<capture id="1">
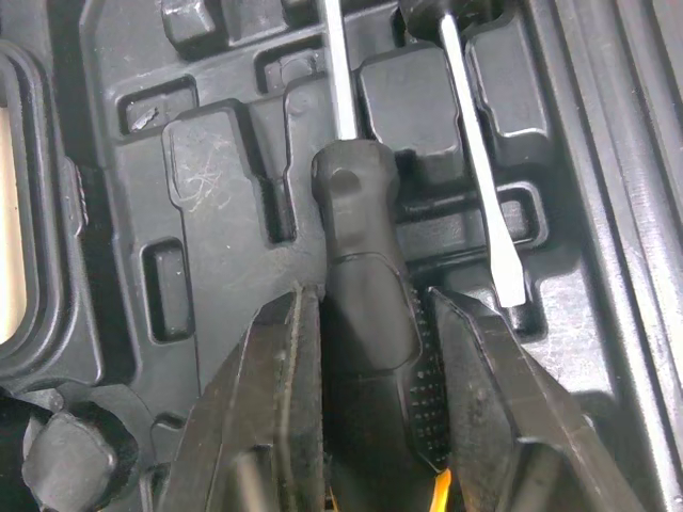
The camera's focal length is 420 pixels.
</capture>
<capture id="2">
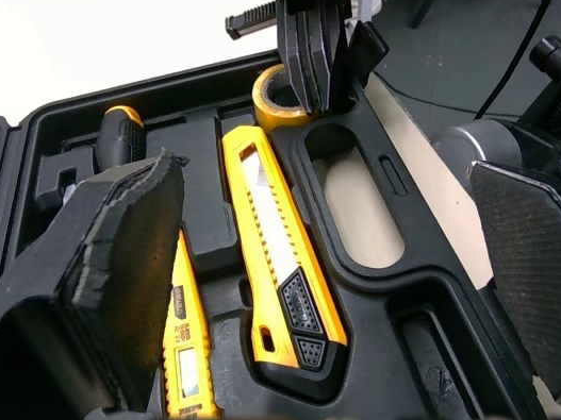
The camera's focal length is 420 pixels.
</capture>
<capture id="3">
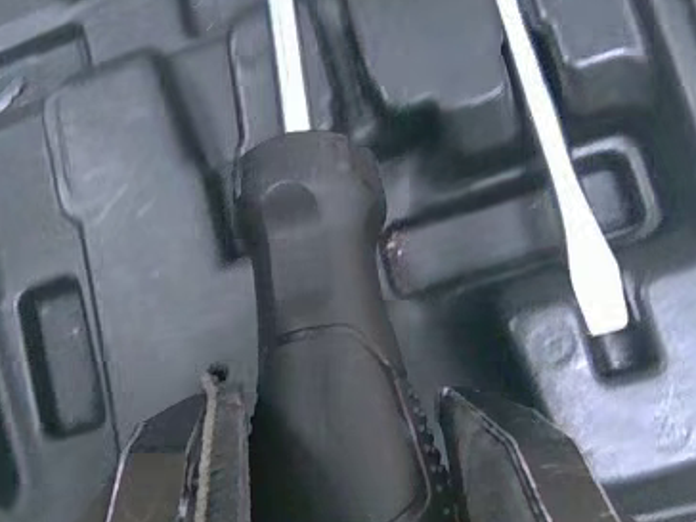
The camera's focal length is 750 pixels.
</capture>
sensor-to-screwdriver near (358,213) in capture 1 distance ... 8.3 cm
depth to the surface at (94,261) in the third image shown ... 12.3 cm
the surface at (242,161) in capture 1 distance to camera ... 10.9 cm
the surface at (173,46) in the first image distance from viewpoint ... 12.2 cm
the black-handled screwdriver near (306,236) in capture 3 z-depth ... 8.8 cm
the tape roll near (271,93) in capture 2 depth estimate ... 23.8 cm
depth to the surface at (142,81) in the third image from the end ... 13.1 cm
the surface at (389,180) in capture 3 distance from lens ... 12.8 cm
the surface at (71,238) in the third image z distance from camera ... 13.4 cm
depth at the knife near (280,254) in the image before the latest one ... 18.2 cm
